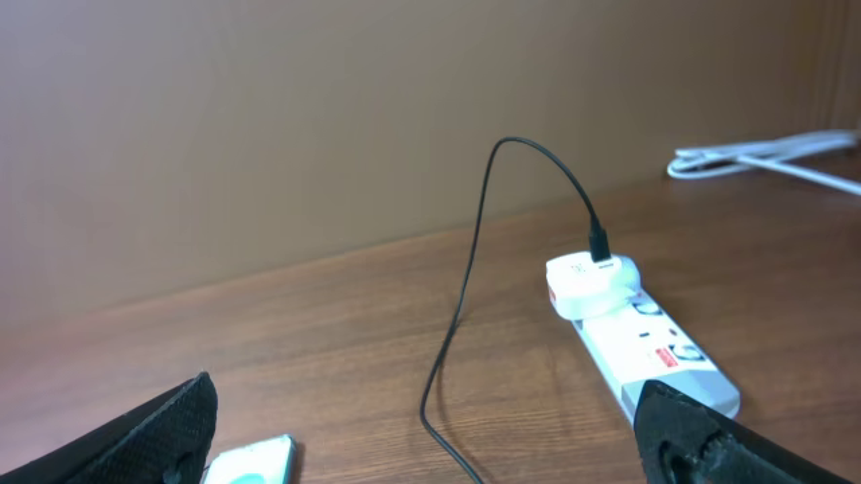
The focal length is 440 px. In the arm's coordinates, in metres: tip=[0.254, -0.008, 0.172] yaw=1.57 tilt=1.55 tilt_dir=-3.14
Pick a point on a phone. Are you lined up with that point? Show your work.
Phone: pixel (258, 463)
Going straight down, the gripper lands: below the image
Gap right in the image ≈ -0.178 m
Gap up in the image ≈ 0.148 m
Image right, in the arm's axes = (cos(yaw), sin(yaw)) = (cos(1.57), sin(1.57)) = (0.001, 1.000)
Image up, in the arm's axes = (-sin(yaw), cos(yaw)) = (-1.000, 0.001)
Move = gap right × image right + gap up × image up = -0.178 × (0.001, 1.000) + 0.148 × (-1.000, 0.001) = (-0.148, -0.178) m
New position = tip + move = (0.254, -0.008) + (-0.148, -0.178) = (0.106, -0.186) m
Distance to move = √((-0.148)² + (-0.178)²) = 0.231 m
Lined up (within 0.02 m)? 0.231 ≥ 0.02, so no
